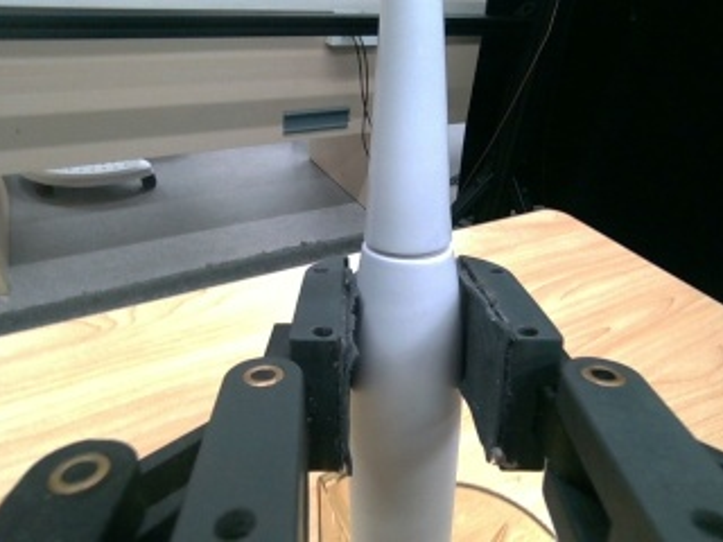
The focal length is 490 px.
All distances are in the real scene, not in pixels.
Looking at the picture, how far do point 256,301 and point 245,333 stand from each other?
0.038 metres

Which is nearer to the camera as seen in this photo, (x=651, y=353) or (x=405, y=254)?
(x=405, y=254)

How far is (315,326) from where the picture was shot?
3.17 inches

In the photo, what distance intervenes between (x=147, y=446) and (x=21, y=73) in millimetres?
1063

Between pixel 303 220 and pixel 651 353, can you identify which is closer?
pixel 651 353

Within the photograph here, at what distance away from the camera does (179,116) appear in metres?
1.211

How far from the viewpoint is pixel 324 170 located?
1954 millimetres

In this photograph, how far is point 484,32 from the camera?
1187 millimetres

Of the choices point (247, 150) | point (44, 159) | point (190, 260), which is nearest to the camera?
point (44, 159)

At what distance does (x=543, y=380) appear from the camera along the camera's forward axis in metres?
0.077

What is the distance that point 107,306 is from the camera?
119.5cm

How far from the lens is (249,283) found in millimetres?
421

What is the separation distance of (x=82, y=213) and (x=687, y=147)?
1.649m

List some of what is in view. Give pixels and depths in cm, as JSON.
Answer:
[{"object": "toothbrush", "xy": [405, 339], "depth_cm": 9.3}]

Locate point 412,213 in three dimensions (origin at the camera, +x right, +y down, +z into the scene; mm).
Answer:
(9, -11, 91)

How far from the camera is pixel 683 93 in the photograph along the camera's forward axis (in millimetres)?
1047

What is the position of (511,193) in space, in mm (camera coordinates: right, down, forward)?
(434, -225, 1426)
